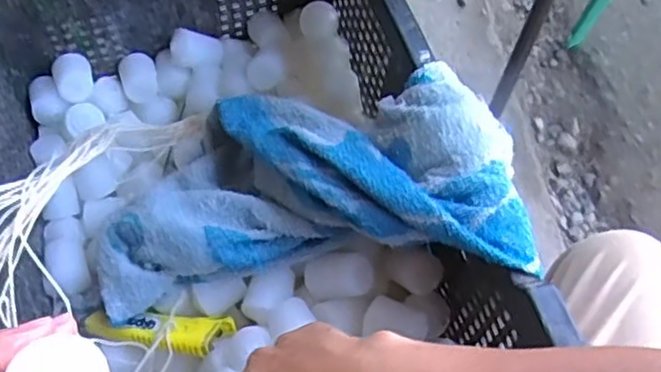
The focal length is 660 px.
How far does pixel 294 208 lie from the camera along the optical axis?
51.8 cm

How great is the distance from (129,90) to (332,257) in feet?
1.038

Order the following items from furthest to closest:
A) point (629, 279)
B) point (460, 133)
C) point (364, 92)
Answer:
point (364, 92)
point (629, 279)
point (460, 133)

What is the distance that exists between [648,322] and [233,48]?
471 millimetres

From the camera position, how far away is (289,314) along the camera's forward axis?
522mm

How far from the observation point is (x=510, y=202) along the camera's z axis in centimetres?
42.8

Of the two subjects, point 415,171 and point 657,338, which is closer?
point 415,171

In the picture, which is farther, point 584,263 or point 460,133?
point 584,263

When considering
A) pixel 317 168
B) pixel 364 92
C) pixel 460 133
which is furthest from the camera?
pixel 364 92

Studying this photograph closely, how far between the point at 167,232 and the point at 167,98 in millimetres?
224

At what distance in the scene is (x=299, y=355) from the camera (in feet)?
1.237

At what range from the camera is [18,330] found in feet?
0.760

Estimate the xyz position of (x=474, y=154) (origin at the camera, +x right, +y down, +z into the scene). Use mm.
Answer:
(96, -21, 443)

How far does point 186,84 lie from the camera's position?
0.711 meters

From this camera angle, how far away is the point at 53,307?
598 mm

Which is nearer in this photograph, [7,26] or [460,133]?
[460,133]

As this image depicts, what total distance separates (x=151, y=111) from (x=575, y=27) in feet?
3.145

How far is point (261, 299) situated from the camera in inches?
21.26

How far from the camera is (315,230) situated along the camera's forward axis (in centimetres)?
52.0

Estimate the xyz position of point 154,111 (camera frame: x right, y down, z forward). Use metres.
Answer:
(-0.188, -0.080, 0.709)

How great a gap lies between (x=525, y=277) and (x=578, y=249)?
0.712 feet

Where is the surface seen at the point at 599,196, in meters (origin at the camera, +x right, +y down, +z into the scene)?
(0.465, 0.018, 1.153)

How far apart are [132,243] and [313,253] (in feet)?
0.515
